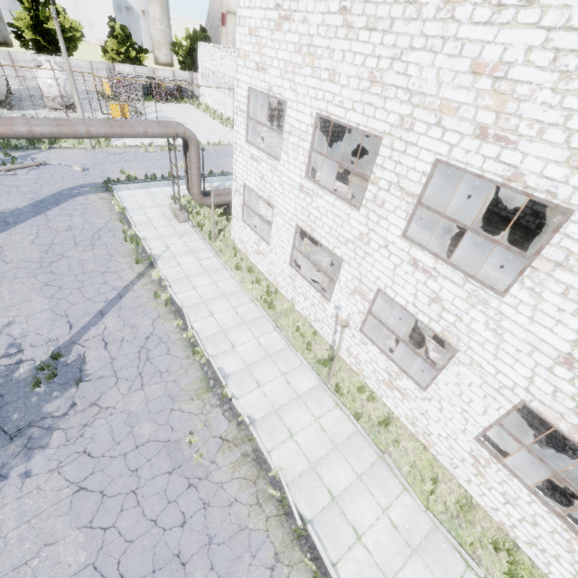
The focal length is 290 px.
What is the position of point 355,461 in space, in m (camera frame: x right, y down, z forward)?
(2.04, 5.31, 8.87)

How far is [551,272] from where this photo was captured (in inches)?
223

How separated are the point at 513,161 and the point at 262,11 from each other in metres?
9.93

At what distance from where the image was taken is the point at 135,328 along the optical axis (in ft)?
37.6

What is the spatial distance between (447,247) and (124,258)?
579 inches

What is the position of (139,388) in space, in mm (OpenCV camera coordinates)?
(-4974, 3321, 9617)

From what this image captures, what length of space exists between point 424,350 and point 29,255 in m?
18.7

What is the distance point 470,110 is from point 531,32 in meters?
1.30

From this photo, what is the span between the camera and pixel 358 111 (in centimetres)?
809

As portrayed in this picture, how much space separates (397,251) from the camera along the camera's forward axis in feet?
27.3

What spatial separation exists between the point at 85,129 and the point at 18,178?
36.8 ft

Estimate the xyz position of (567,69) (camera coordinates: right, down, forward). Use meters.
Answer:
(4.58, -3.62, 4.75)

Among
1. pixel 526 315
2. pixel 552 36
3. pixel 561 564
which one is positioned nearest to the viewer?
pixel 552 36

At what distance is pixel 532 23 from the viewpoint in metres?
4.93

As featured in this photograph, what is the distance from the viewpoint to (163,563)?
260 inches

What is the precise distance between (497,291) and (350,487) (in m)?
6.62

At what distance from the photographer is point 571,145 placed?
4.96m

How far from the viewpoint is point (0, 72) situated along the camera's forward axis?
29.2 meters

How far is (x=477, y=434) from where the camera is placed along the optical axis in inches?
314

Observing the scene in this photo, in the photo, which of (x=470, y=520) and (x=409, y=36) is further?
(x=470, y=520)

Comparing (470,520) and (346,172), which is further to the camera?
(346,172)

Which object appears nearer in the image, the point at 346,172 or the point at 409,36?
the point at 409,36

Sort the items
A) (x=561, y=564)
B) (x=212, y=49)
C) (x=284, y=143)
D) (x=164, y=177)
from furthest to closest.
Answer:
(x=212, y=49), (x=164, y=177), (x=284, y=143), (x=561, y=564)
